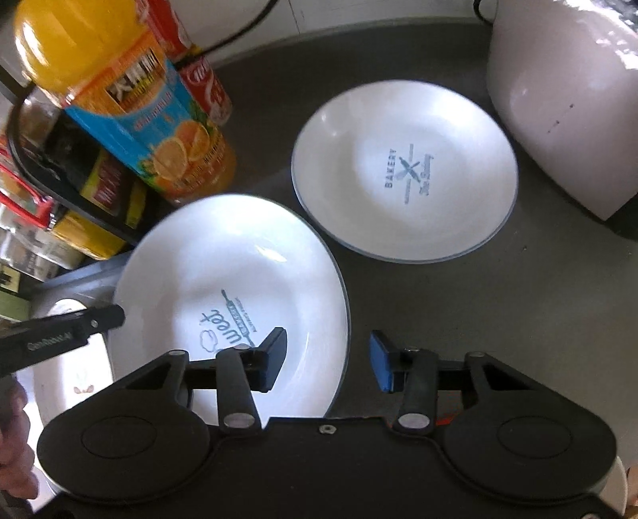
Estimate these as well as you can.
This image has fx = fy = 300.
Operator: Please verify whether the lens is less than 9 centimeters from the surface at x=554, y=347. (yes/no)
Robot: No
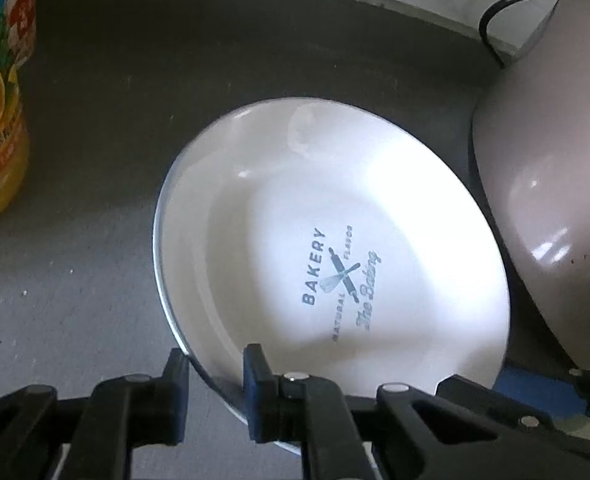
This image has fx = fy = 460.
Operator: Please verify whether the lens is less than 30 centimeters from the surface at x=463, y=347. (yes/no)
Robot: Yes
